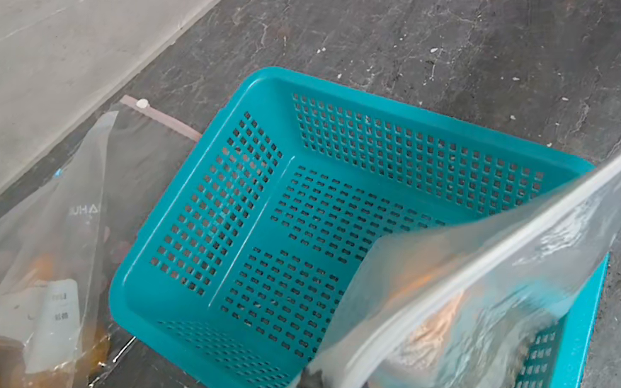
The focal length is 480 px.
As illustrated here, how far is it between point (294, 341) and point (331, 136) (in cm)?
19.1

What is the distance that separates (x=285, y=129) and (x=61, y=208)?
22.5 cm

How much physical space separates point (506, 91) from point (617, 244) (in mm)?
187

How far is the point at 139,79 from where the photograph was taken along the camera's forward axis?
686 mm

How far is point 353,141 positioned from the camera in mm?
481

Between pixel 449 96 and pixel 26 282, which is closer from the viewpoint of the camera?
pixel 26 282

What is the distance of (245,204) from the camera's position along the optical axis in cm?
51.4

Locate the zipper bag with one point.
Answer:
[465,319]

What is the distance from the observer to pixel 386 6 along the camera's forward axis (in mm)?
620

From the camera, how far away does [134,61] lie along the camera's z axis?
2.371ft

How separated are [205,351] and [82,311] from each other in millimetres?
142

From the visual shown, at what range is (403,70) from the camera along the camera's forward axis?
568 mm

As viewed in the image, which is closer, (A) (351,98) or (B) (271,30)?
(A) (351,98)

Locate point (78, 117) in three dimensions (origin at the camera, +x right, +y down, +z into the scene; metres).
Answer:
(-0.336, -0.110, 0.706)

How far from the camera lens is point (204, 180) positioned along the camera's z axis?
467 millimetres

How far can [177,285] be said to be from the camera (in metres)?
0.47

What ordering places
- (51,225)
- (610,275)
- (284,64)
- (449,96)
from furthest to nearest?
(284,64), (449,96), (51,225), (610,275)

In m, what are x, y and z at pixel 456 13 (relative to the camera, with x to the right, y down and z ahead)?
(0.190, -0.221, 0.584)
